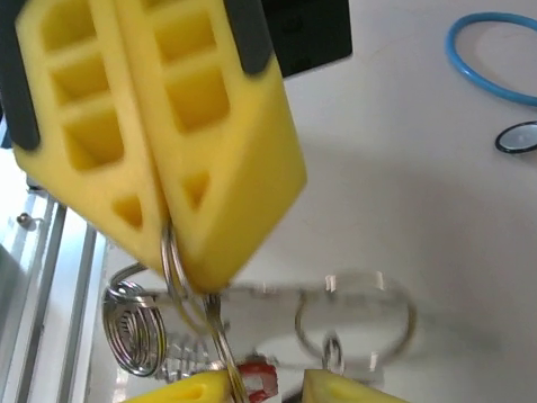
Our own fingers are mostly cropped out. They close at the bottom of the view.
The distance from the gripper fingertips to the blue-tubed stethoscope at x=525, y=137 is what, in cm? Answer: around 38.6cm
